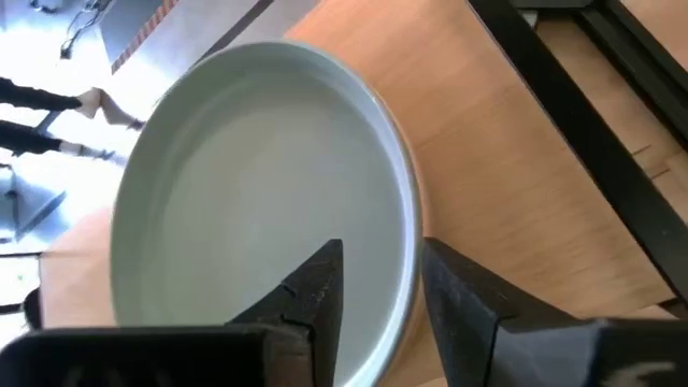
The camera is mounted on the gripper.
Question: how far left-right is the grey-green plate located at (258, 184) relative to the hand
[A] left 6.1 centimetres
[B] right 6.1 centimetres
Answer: A

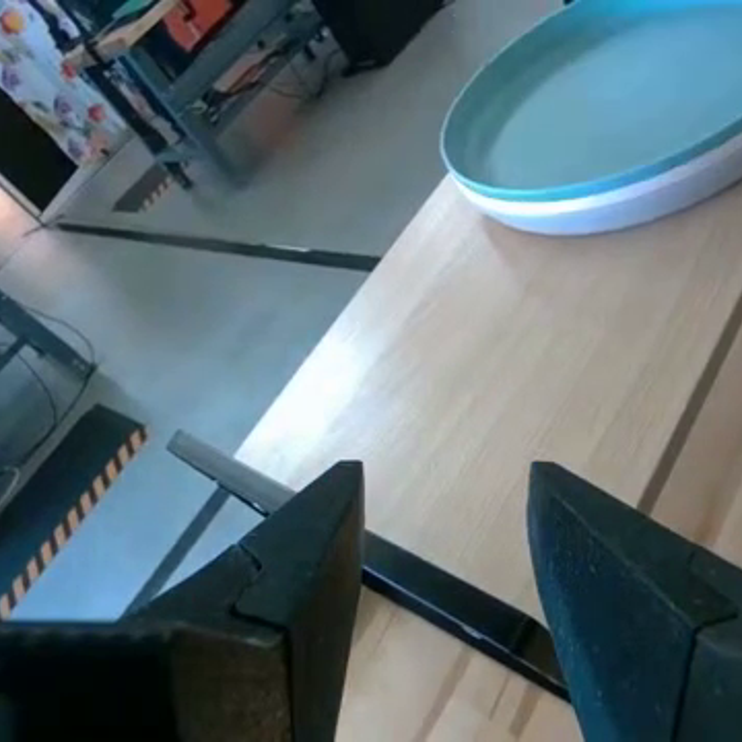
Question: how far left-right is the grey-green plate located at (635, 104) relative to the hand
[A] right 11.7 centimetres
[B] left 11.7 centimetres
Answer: A

